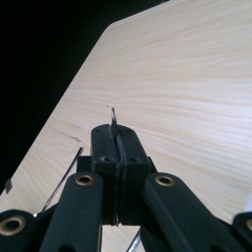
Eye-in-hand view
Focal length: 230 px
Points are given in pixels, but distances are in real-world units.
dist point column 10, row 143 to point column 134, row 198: 114.2 centimetres
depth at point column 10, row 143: 106.6 centimetres
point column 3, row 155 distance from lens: 105.3 centimetres
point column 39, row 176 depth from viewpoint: 45.0 centimetres
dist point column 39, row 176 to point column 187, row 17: 40.5 centimetres
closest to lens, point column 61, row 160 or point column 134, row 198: point column 134, row 198
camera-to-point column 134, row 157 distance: 8.4 centimetres
